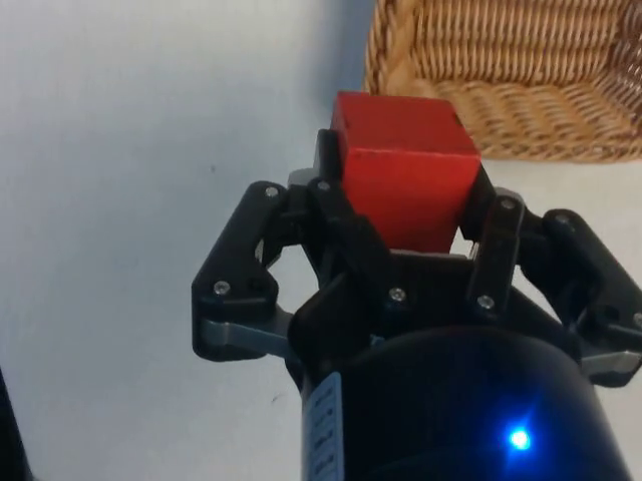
So is the spot at (101, 433) further from the camera than 420 mm, would you say? Return a boolean.
True
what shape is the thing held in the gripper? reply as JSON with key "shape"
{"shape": "cube"}
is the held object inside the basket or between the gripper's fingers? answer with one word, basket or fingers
fingers
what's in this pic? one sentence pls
A black robotic gripper with a lit blue LED is holding a red block over a pale surface, with a wicker basket nearby.
